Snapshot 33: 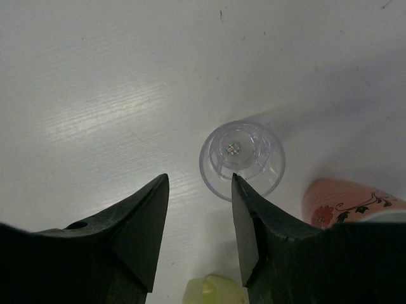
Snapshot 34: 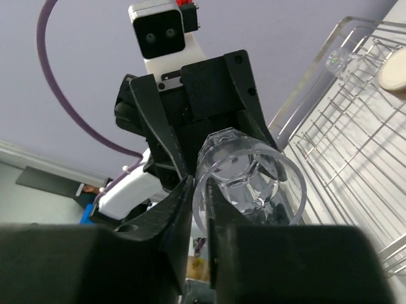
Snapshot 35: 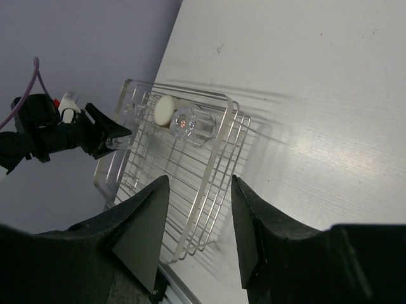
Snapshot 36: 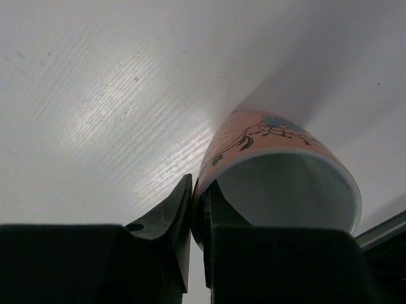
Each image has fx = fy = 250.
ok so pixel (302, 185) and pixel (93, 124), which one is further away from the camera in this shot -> pixel (93, 124)
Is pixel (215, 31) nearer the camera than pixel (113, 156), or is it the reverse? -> pixel (215, 31)
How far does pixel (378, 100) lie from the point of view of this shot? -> 192 mm
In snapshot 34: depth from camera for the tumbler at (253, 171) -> 188 mm
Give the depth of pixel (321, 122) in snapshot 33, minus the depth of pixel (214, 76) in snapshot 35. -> -352 mm
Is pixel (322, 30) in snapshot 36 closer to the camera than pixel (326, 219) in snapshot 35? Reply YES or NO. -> YES
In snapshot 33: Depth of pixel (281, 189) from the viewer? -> 259 mm
